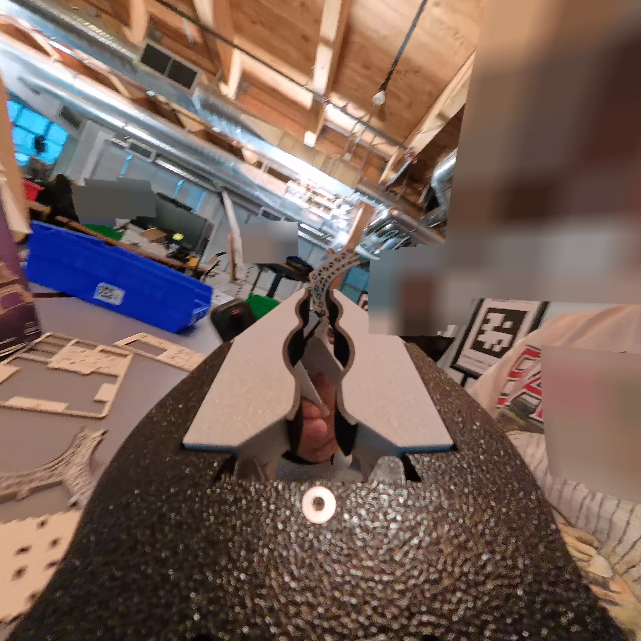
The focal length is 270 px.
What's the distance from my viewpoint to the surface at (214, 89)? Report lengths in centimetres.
~327.8 cm
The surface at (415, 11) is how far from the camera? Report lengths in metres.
~2.203 m
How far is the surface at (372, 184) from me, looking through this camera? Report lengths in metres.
~3.842 m
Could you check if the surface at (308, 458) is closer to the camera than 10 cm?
nope
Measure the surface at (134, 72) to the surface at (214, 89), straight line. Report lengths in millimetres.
~955 mm
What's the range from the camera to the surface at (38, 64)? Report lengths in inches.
~182.9 in
